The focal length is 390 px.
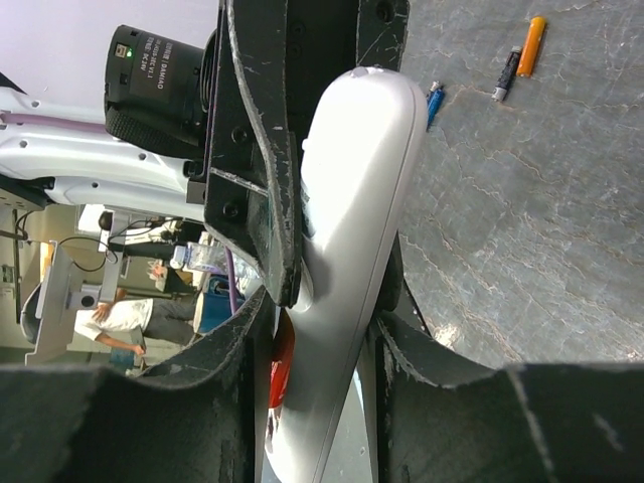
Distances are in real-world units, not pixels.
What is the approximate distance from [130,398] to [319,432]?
0.317 ft

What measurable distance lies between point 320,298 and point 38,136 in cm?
32.0

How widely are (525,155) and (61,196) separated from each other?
16.43 inches

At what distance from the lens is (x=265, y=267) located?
114mm

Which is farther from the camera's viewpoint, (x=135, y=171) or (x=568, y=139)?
(x=135, y=171)

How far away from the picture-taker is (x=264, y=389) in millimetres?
113

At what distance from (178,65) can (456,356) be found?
0.208m

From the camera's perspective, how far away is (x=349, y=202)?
91 millimetres

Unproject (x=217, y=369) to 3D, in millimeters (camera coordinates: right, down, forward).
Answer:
(-18, 23, 70)

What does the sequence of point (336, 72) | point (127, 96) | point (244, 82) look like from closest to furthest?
point (244, 82) < point (336, 72) < point (127, 96)

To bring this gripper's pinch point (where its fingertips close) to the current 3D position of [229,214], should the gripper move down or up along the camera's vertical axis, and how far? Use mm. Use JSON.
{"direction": "up", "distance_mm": 29}

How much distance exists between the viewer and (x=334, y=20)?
0.504 feet

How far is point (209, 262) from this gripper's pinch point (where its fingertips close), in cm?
71.6

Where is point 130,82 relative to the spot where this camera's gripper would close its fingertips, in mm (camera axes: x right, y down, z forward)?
(-99, -103, 58)

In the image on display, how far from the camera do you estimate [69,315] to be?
78.0cm

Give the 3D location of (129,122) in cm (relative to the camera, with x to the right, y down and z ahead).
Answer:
(-10.9, -6.8, 22.2)

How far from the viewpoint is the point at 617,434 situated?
0.102ft

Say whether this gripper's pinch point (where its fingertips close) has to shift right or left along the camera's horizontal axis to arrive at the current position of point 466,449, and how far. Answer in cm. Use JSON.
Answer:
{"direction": "right", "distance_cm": 2.1}

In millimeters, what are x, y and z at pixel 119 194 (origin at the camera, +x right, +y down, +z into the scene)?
(-204, -48, 398)

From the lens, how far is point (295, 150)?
117mm

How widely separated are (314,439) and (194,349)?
0.062m

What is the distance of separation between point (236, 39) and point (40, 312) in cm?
64.0

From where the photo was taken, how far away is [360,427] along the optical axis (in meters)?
0.420

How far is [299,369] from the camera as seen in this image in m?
0.115

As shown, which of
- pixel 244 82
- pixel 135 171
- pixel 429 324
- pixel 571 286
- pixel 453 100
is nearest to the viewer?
pixel 244 82

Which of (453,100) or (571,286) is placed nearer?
(571,286)
